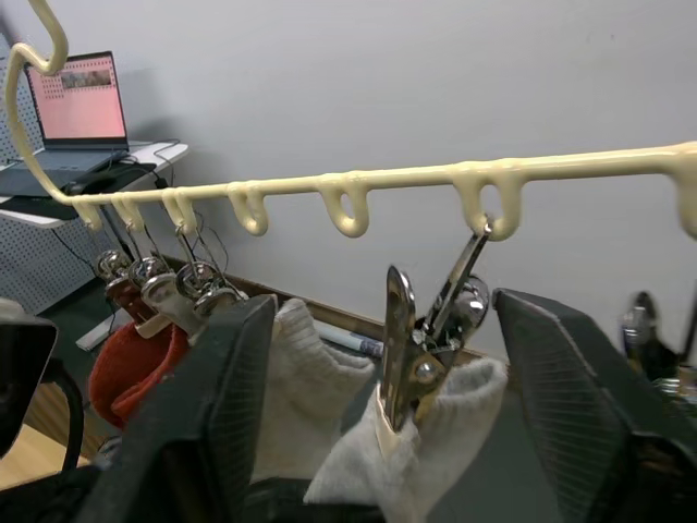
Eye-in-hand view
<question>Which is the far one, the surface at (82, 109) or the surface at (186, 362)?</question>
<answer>the surface at (82, 109)</answer>
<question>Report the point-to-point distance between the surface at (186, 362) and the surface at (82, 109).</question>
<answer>122.0 cm</answer>
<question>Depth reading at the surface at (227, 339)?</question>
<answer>7.7 cm</answer>
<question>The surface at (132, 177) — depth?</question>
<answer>91.2 cm</answer>
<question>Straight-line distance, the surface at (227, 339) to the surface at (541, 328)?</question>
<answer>5.9 cm</answer>
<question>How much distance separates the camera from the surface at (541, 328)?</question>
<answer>8.2 cm</answer>
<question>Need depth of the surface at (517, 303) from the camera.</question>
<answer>9.6 cm</answer>
